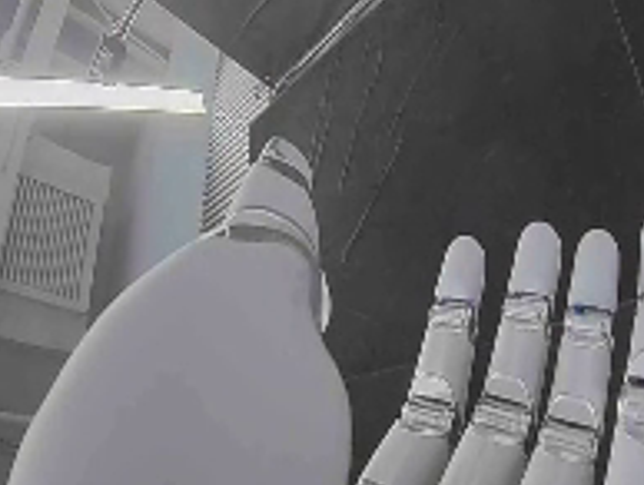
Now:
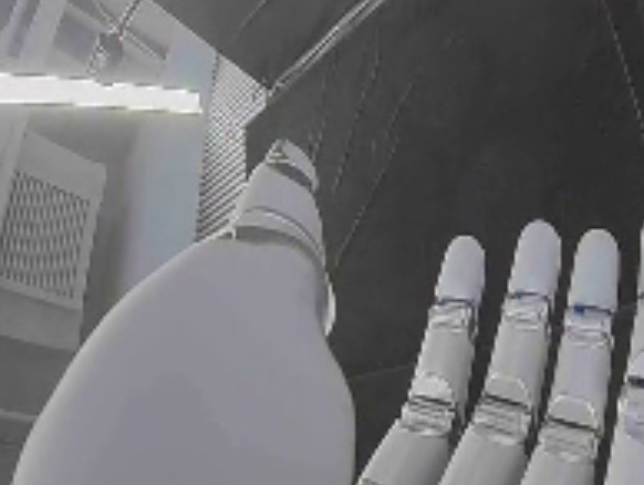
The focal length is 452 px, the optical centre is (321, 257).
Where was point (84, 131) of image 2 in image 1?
[88, 133]
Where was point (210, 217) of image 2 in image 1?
[214, 218]
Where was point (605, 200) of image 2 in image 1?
[607, 198]
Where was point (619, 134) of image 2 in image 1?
[626, 126]
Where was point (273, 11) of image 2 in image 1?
[276, 9]
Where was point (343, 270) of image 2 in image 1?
[347, 270]
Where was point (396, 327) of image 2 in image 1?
[398, 327]
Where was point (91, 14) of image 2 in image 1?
[93, 17]
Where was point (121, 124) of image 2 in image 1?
[124, 125]
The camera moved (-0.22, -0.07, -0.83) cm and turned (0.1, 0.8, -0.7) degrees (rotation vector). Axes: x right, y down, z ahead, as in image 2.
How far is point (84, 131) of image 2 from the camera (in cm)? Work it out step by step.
In image 1: (88, 133)
Lens distortion: too large to triangulate
Depth ≈ 206.1 cm
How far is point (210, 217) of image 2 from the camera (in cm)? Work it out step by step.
In image 1: (214, 218)
Lens distortion: too large to triangulate
Depth ≈ 151.7 cm
